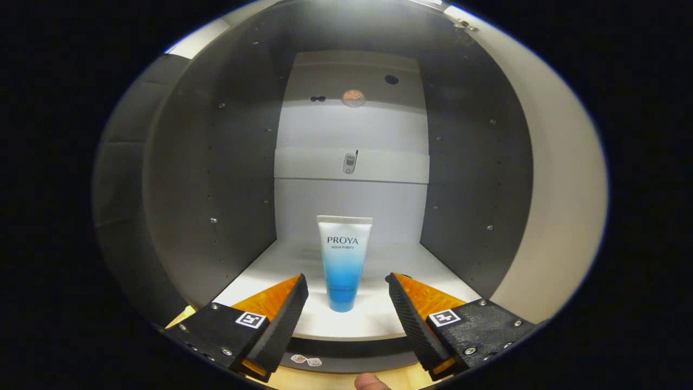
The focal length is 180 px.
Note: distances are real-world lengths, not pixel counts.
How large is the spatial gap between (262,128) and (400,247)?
15.53 inches

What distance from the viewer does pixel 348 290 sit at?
15.8 centimetres

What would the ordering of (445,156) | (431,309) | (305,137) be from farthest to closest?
(305,137)
(445,156)
(431,309)

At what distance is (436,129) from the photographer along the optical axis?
0.317m

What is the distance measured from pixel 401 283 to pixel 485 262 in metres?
0.148

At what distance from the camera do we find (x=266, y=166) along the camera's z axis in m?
0.314

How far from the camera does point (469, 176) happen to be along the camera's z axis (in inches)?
8.89

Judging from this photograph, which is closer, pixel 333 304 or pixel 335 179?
pixel 333 304

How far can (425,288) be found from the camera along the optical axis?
0.108 m

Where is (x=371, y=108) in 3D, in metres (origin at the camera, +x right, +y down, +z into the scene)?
(0.046, -0.242, 0.345)

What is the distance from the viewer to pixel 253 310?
76mm

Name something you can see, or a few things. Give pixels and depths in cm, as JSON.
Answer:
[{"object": "cabinet", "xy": [487, 179], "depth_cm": 18.4}]

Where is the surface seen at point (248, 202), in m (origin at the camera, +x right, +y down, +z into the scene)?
(-0.166, 0.001, 0.255)

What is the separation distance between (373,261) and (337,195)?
16.4 centimetres

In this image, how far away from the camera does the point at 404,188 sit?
1.191ft

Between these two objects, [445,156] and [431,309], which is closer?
[431,309]

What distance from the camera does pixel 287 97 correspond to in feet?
1.091

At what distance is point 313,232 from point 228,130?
28.3 cm
